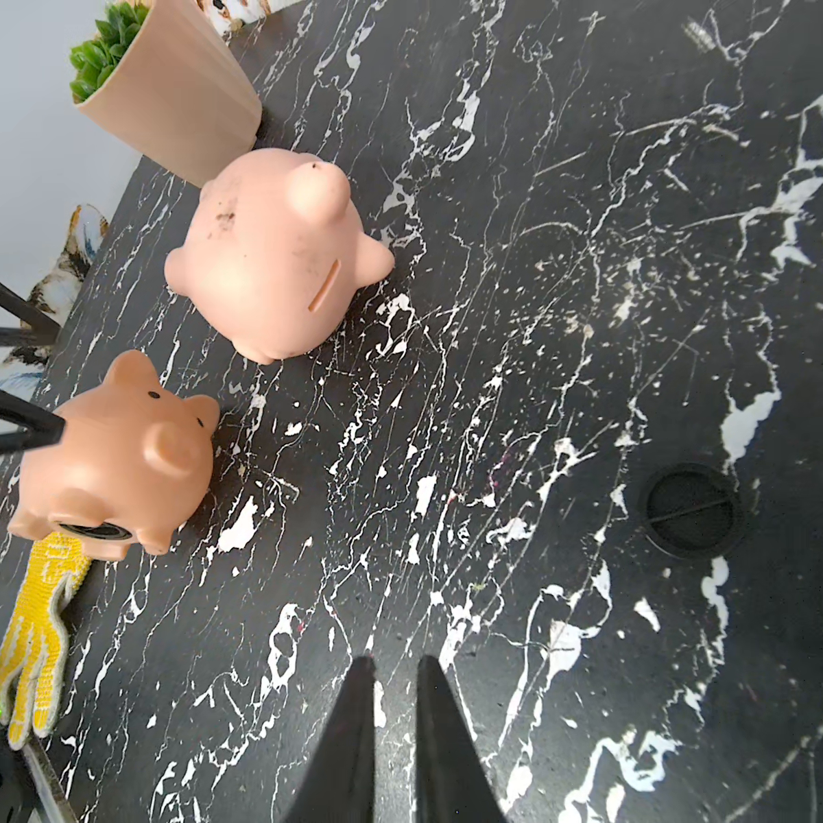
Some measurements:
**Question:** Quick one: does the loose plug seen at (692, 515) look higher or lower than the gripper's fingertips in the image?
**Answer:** Higher.

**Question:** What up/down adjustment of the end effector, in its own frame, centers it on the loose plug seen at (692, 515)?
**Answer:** 26 mm down.

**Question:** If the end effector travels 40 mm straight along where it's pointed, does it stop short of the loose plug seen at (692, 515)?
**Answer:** Yes.

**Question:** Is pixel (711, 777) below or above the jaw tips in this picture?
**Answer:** Below.

